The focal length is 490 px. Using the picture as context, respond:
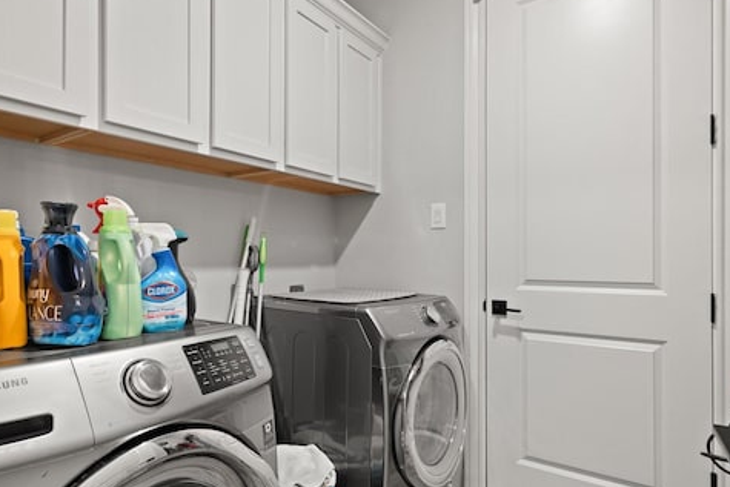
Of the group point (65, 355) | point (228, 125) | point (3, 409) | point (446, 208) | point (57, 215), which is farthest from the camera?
point (446, 208)

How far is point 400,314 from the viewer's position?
1814 mm

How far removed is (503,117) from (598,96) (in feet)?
1.25

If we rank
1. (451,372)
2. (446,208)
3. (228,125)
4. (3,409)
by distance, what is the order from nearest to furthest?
(3,409), (228,125), (451,372), (446,208)

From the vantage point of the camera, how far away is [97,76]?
50.4 inches

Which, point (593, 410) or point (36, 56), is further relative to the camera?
point (593, 410)

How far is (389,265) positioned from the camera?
8.44ft

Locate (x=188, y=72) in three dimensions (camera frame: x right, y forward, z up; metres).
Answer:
(-0.56, 1.52, 0.54)

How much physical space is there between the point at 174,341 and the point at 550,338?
166 cm

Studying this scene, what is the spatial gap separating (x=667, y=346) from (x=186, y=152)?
1.89 m

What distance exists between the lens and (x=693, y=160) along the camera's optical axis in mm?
1906

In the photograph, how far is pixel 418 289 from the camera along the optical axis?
98.1 inches

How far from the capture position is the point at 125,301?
1106 millimetres

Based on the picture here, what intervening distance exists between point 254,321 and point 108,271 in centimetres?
95

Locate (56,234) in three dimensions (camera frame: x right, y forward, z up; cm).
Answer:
(-68, 101, 2)

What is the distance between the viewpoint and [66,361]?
0.83 m

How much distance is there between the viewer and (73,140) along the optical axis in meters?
1.40

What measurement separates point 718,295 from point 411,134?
1.43 meters

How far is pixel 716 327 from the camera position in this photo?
1.85 metres

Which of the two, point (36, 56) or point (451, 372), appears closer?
point (36, 56)

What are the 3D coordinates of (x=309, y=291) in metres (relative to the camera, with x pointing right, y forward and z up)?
(-0.29, 2.49, -0.25)

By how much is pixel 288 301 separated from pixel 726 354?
5.20 ft

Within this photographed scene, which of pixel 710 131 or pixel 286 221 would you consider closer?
pixel 710 131
